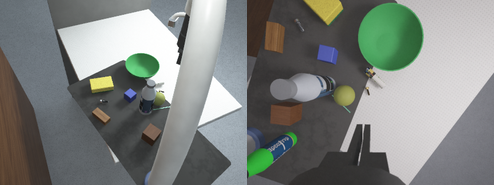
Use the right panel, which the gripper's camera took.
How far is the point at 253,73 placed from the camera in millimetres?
318

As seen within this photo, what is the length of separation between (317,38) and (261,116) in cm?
28.8

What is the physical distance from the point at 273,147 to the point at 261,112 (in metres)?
0.14

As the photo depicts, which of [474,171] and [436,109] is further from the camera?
[474,171]

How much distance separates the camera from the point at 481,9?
12.16 inches

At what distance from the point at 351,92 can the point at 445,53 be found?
0.29m

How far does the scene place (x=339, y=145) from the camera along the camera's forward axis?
342 millimetres

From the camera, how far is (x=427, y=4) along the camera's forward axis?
1.004 feet

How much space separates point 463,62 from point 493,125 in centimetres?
116.6

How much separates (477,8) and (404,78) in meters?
0.28

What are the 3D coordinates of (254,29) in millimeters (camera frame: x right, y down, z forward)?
(-565, -311, 538)

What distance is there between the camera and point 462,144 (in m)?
1.03

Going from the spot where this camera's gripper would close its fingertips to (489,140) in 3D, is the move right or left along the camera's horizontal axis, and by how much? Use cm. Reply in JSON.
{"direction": "right", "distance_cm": 112.0}

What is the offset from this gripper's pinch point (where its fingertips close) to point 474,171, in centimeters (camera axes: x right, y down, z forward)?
(100.8, 71.3, 92.1)

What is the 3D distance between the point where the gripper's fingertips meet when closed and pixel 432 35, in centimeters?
33.4

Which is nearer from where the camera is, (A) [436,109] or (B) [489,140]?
(A) [436,109]

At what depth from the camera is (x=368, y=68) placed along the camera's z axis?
0.986 ft

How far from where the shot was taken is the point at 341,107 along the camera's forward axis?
1.083ft

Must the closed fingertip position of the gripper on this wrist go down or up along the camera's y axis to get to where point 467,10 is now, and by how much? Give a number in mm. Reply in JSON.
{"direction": "up", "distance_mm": 278}

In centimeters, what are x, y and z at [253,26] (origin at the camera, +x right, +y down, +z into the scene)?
(-55.9, -32.0, 52.8)

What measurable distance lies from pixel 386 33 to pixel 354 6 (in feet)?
0.38

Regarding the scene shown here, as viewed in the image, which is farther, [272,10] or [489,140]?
[489,140]

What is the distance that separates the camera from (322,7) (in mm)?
274

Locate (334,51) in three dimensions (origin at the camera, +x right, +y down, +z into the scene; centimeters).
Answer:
(-9.3, -10.8, 28.6)

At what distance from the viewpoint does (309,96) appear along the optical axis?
7.80 inches
